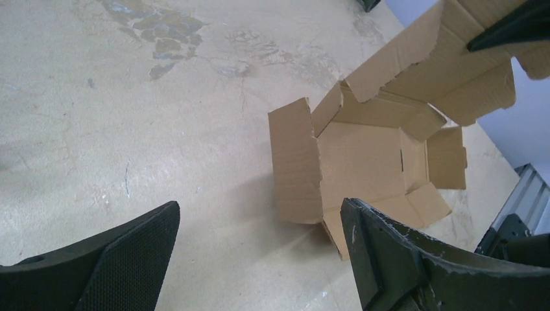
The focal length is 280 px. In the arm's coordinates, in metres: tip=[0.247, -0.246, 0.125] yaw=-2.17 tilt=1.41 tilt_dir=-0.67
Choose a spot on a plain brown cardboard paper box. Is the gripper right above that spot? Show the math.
Plain brown cardboard paper box: at (369, 149)
Where the gripper would land: (213, 249)
Gap right in the image ≈ 0.160 m
Gap up in the image ≈ 0.122 m
Image right, in the arm's axes = (cos(yaw), sin(yaw)) = (cos(-2.17), sin(-2.17)) = (-0.564, -0.826)
Image up, in the arm's axes = (-sin(yaw), cos(yaw)) = (0.826, -0.564)
Move = gap right * image right + gap up * image up = 0.160 * (-0.564, -0.826) + 0.122 * (0.826, -0.564) = (0.011, -0.201) m
Target = tip + move = (0.247, -0.246) + (0.011, -0.201) = (0.258, -0.447) m
Length of the move = sqrt(0.011^2 + (-0.201)^2) = 0.201 m
Lined up (within 0.02 m)? 0.201 >= 0.02, so no
